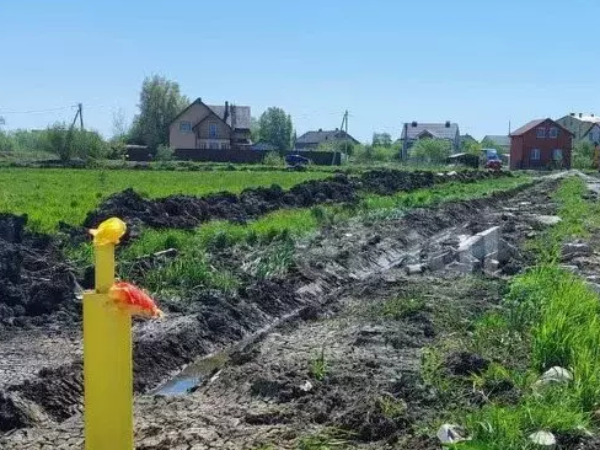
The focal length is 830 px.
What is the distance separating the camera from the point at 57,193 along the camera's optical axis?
27155mm

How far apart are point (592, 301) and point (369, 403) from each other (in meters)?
3.58

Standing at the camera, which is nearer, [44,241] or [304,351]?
[304,351]

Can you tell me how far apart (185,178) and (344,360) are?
3208cm

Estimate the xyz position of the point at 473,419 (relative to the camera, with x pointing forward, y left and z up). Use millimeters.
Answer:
(5278, -1125, -1264)

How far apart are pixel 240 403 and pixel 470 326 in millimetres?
3100

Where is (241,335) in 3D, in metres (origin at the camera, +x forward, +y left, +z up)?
(10.18, 0.69, -1.33)

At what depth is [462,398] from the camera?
6.09 m

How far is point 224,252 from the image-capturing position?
1417 cm

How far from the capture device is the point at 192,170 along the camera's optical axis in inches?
2000

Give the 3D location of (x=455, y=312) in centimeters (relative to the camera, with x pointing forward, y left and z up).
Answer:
(928, -176, -100)

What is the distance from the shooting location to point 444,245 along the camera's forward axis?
16596 millimetres

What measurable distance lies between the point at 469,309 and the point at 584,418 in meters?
4.03

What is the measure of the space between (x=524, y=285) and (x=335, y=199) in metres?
17.3

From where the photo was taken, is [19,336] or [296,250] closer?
[19,336]

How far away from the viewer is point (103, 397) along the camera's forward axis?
4.23m

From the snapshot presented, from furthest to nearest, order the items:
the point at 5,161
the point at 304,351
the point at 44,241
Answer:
the point at 5,161
the point at 44,241
the point at 304,351

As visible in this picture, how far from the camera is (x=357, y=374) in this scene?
275 inches

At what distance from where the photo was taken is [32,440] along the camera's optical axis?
575cm

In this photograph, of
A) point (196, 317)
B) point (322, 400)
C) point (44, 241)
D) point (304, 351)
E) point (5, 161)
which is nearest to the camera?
point (322, 400)

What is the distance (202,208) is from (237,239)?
4.87 meters

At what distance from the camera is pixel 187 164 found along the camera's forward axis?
59696 mm
